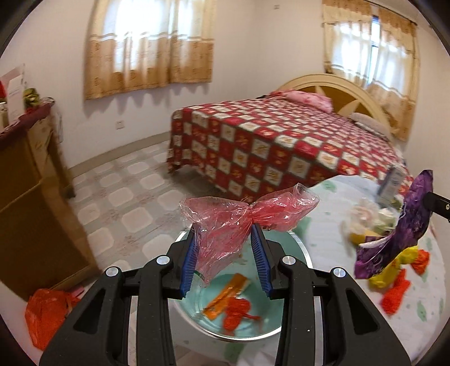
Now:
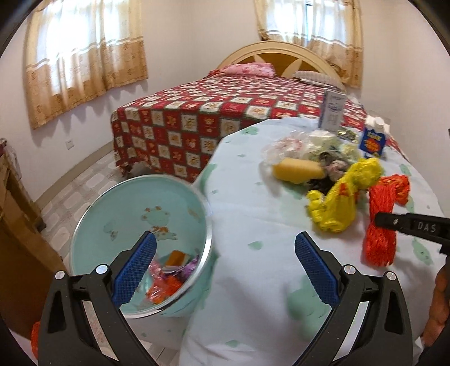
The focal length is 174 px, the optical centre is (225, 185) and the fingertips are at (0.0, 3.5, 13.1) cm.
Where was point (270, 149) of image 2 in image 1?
[352, 217]
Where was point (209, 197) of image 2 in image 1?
[309, 249]
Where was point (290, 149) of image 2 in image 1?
[364, 218]
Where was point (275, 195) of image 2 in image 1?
[349, 255]
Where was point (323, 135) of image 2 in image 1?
[388, 215]
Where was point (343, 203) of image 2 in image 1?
[391, 271]
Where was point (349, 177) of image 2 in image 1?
[400, 256]
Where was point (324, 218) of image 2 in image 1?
[377, 279]
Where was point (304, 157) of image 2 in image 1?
[371, 228]
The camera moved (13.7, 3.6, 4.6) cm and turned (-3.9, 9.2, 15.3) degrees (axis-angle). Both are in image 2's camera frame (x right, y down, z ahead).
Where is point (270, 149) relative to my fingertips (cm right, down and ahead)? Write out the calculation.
In image 1: (352, 217)
Lens distortion: too large to triangulate
Depth ≈ 26.6 cm
Right of the camera ≈ 7.2 cm
Down from the camera ≈ -5.6 cm
Offset = (right, down, depth) − fingertips = (7.2, -5.6, 26.6) − (0.0, 3.5, 13.1) = (7.2, -9.1, 13.5) cm
If I closed now, would that point be between the fingertips? no
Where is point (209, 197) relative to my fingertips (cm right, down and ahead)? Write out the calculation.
In image 1: (309, 249)
Lens distortion: too large to triangulate
Depth ≈ 22.4 cm
Right of the camera = (x − centre x) × depth ÷ focal length = (209 − 225) × 22.4 ÷ 174 = -2.1 cm
Down from the camera = (y − centre y) × depth ÷ focal length = (197 − 185) × 22.4 ÷ 174 = 1.5 cm
Offset = (right, down, depth) − fingertips = (-2.1, 1.5, 22.4) − (0.0, 3.5, 13.1) = (-2.1, -2.0, 9.3) cm
If I closed now, would that point be between the fingertips? no
